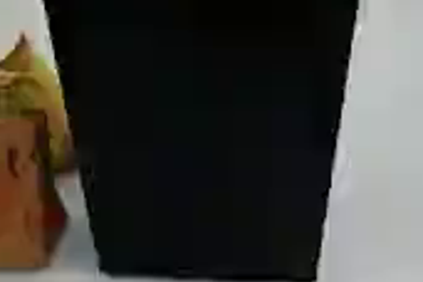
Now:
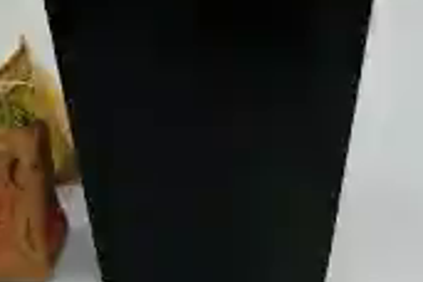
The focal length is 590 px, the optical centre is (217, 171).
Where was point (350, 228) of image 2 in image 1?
[343, 219]
